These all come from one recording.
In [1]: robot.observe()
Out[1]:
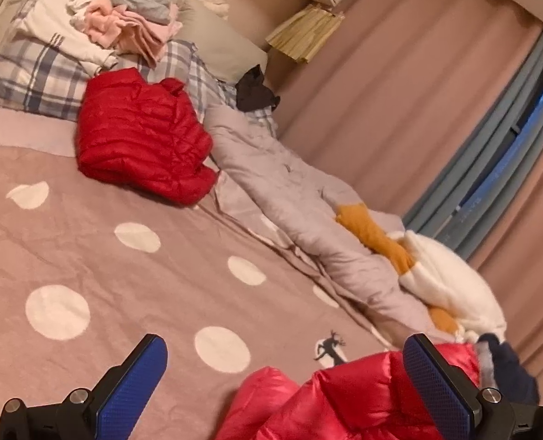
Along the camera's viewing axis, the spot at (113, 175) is 40.8 centimeters out.
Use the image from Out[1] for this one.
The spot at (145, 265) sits 32.3 centimeters from the camera.
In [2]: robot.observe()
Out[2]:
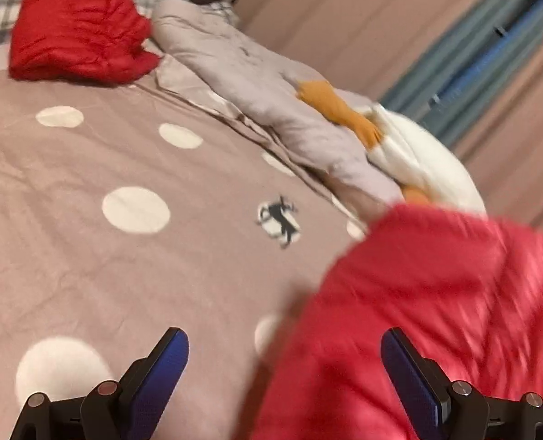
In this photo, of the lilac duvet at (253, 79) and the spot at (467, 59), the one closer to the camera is the lilac duvet at (253, 79).
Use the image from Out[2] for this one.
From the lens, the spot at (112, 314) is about 17.7 centimeters away.
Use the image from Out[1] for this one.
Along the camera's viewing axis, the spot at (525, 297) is 94.3 centimeters out.
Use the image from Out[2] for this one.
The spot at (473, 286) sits 13.5 centimeters from the camera.
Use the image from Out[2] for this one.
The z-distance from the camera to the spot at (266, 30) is 123.2 centimeters.
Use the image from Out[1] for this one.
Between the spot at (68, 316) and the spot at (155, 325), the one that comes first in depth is the spot at (68, 316).
